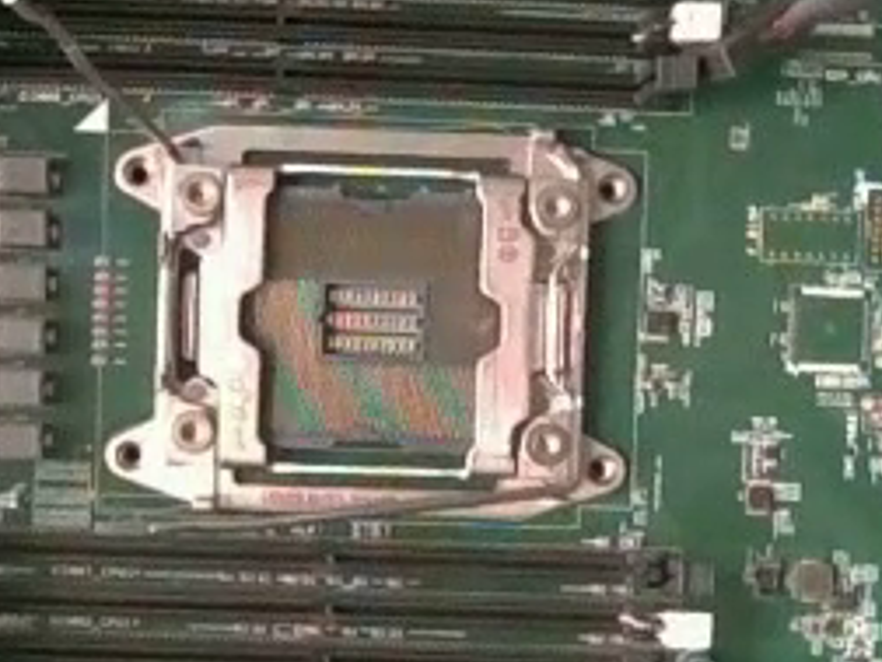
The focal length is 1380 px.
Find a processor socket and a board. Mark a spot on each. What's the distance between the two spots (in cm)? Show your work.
Processor socket: pixel (372, 288), depth ≈ 27.5 cm
Board: pixel (831, 338), depth ≈ 28.0 cm
Offset in the image plane ≈ 9.4 cm
Depth offset = 28.0 - 27.5 = 0.5 cm
Straight-line distance = √(offset in the image plane² + depth offset²) = √(9.4² + 0.5²) = 9.4 cm
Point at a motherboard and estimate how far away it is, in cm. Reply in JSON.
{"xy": [288, 390], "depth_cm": 27.5}
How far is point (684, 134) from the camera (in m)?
0.278
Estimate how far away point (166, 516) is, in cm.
27.9
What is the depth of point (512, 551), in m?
0.276
